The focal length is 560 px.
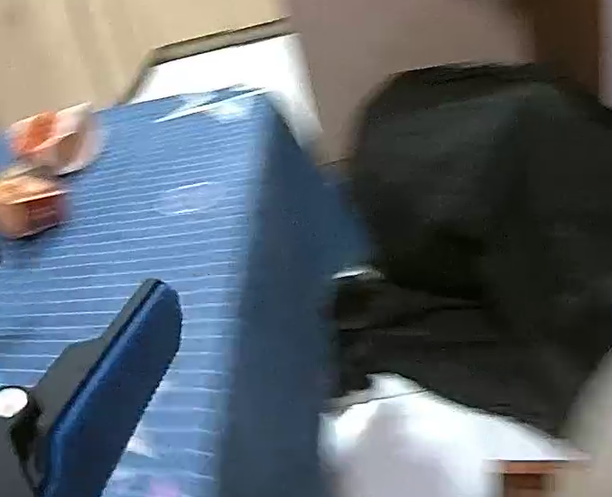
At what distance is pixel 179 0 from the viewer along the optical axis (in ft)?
7.849

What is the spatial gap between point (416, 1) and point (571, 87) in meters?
0.377

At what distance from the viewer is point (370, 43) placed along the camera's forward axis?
1.095 metres

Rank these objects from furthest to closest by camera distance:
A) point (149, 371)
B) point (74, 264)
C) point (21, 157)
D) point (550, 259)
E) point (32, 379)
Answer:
point (550, 259)
point (21, 157)
point (74, 264)
point (32, 379)
point (149, 371)

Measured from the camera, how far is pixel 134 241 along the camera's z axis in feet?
1.283

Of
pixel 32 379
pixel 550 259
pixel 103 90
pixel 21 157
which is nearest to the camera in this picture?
pixel 32 379

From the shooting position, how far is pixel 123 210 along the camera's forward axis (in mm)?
430

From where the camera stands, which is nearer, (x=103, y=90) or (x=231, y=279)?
(x=231, y=279)

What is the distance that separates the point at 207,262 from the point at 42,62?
1430mm

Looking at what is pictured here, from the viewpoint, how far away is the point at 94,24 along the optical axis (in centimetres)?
184.0

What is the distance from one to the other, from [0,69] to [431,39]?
3.601ft

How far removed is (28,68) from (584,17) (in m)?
1.417

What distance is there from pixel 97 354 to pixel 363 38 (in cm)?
110.6

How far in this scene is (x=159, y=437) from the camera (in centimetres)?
25.0

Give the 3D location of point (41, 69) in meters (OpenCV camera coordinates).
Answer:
(-0.811, -0.486, 1.458)

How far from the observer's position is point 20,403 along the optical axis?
0.261ft

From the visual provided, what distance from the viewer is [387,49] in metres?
1.101

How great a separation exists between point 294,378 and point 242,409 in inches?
4.84

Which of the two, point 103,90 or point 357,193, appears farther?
point 103,90

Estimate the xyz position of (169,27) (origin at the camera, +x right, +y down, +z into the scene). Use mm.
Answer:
(-698, -1037, 2481)

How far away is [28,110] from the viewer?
4.518 ft

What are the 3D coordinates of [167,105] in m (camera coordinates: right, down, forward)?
(-0.162, -0.156, 0.603)

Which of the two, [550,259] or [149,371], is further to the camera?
[550,259]
